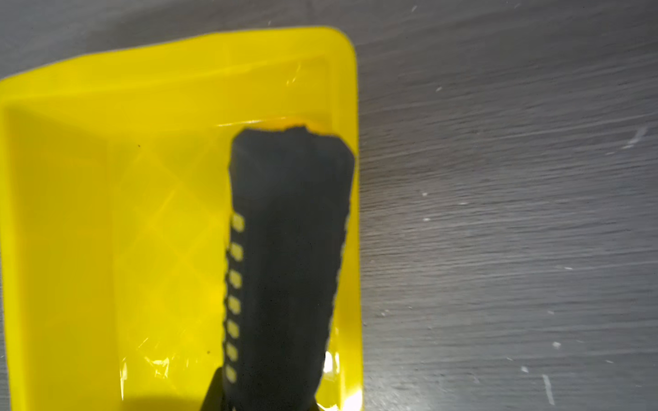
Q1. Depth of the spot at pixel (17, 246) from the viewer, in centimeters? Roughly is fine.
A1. About 13 centimeters from the camera.

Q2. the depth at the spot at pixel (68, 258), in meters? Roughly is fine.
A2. That's 0.16 meters.

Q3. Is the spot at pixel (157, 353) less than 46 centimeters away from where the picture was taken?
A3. Yes

